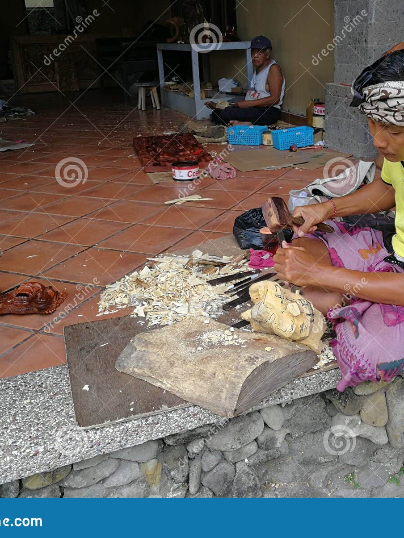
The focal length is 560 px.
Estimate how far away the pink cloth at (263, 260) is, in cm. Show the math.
Opposite edges: (248, 262), (274, 262)
Actual size ≈ 13.7 cm
Size in pixels = 274 - 248 = 26 px
Distance = focal length × actual size / size in pixels = 560 × 13.7 / 26 = 295.1 cm
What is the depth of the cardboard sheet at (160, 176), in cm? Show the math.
Opposite edges: (147, 175), (171, 173)
Actual size ≈ 22.4 cm
Size in pixels = √((171 - 147)² + (175 - 173)²) = 24 px
Distance = focal length × actual size / size in pixels = 560 × 22.4 / 24 = 522.7 cm
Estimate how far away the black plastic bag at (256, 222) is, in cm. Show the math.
Opposite edges: (232, 232), (292, 232)
Actual size ≈ 35.7 cm
Size in pixels = 292 - 232 = 60 px
Distance = focal length × actual size / size in pixels = 560 × 35.7 / 60 = 333.2 cm
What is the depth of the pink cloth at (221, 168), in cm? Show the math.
Opposite edges: (206, 170), (235, 170)
Actual size ≈ 26.8 cm
Size in pixels = 235 - 206 = 29 px
Distance = focal length × actual size / size in pixels = 560 × 26.8 / 29 = 517.5 cm
